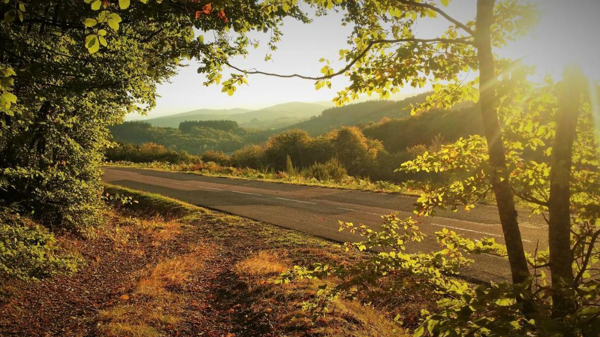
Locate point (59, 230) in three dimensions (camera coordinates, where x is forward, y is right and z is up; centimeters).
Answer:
(698, -518, -134)

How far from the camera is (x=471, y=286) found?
16.6 ft

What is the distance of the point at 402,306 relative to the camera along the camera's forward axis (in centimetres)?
489

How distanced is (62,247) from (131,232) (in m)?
2.13

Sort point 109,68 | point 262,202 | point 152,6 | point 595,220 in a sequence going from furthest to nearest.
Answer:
point 262,202 → point 109,68 → point 152,6 → point 595,220

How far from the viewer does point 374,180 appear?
979 inches

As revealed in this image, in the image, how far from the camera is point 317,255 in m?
6.84

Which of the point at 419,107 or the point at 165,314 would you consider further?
the point at 165,314

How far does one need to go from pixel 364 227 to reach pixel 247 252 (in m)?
4.95

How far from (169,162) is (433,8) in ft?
120

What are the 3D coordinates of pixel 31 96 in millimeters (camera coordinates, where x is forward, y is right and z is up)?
(5291, -4376, 1176)

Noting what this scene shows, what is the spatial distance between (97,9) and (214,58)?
3.48 ft

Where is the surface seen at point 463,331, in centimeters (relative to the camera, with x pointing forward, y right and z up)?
(161, 79, -79)

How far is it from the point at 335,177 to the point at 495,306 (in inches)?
753

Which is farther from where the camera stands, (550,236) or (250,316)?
(250,316)

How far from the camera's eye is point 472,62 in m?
2.62

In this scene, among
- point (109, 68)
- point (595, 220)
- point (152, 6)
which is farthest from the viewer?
point (109, 68)

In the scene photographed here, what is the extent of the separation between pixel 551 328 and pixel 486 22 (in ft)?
5.88

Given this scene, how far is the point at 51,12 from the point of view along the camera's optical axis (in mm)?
6142

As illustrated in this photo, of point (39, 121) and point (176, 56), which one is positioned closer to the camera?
point (176, 56)

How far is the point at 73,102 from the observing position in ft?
19.2

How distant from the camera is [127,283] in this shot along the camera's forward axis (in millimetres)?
5840

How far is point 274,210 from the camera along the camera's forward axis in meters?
11.4
